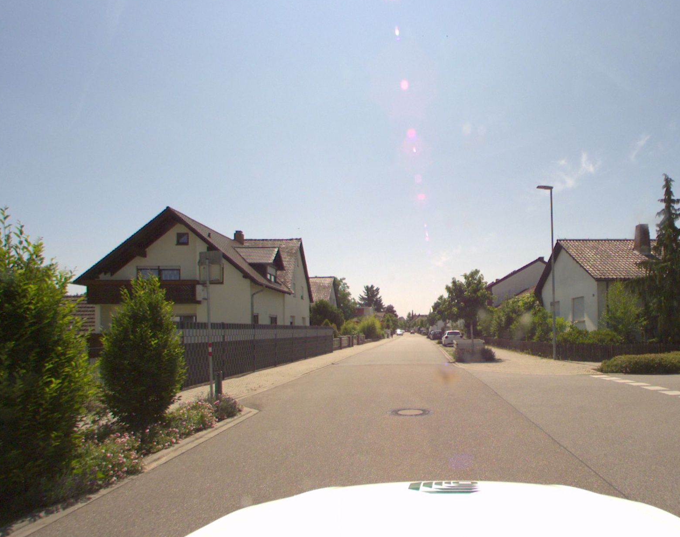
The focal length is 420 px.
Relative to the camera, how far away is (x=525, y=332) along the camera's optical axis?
78.1 ft

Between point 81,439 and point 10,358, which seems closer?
point 10,358

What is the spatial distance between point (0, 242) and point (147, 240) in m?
23.6

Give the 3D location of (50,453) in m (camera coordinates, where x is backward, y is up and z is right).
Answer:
(-4.76, -1.83, -2.77)

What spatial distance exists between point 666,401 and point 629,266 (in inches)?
600

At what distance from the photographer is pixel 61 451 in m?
4.80

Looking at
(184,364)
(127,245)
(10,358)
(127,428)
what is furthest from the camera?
(127,245)

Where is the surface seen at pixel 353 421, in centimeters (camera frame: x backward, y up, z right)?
(-709, -256, 24)

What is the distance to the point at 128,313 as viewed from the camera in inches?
289

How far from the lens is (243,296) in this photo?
2576cm

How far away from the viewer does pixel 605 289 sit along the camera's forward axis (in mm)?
19121

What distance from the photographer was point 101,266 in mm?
26949

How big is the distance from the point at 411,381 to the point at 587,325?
532 inches

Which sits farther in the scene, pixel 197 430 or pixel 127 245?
pixel 127 245

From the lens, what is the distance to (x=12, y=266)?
5141 millimetres

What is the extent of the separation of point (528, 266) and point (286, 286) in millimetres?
30472

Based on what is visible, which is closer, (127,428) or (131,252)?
(127,428)

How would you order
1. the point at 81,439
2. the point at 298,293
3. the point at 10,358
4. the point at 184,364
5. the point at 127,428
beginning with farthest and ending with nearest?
the point at 298,293 > the point at 184,364 > the point at 127,428 > the point at 81,439 > the point at 10,358

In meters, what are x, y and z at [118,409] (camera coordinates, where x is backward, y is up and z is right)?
(-7.02, -2.11, -3.18)

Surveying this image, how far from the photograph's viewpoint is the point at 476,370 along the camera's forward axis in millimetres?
15833

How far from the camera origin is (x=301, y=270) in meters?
38.8

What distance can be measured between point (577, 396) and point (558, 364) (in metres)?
8.96

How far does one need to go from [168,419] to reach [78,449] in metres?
2.38
